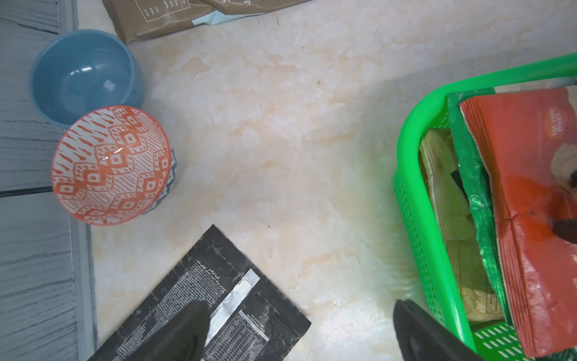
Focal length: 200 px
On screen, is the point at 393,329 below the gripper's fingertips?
yes
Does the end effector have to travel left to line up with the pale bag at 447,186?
no
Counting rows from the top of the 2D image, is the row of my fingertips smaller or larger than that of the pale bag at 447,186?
larger
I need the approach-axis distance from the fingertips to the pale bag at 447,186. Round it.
5 inches
